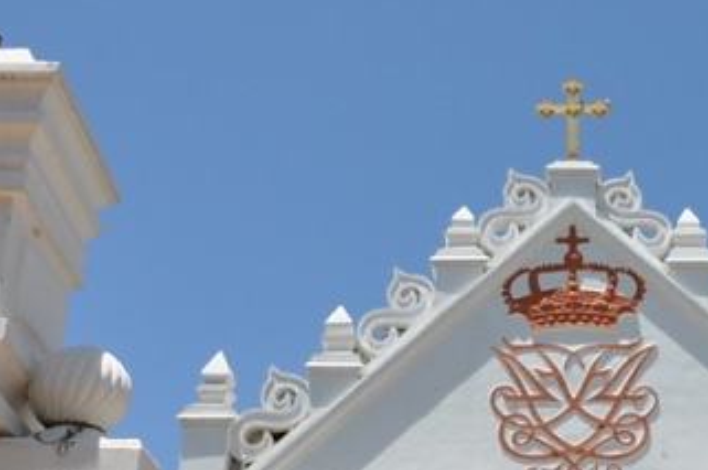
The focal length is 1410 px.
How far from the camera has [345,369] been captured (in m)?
15.7

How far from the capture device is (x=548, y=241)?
630 inches

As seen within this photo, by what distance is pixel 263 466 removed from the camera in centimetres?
1517

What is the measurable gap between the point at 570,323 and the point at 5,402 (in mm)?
10479

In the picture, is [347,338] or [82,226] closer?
[82,226]

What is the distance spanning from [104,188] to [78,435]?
1.39 meters

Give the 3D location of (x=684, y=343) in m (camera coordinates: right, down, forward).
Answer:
(3.62, 1.17, 15.18)

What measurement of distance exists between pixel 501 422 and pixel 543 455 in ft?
1.93

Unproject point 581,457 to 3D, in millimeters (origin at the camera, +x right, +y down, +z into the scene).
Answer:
(2386, 2349, 14681)

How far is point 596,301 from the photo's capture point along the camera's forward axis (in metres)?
15.5

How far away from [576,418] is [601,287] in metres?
1.59

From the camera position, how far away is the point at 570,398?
49.2 ft

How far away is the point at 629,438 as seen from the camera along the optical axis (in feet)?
48.3

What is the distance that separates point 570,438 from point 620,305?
1.66 metres

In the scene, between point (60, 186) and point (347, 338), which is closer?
point (60, 186)

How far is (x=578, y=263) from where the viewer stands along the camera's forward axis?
15800 mm

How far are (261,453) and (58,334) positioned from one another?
31.1 feet

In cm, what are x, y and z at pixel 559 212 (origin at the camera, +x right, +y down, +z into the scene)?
(234, -26, 1609)

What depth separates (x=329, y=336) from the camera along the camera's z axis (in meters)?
16.0

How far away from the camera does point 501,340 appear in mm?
15481
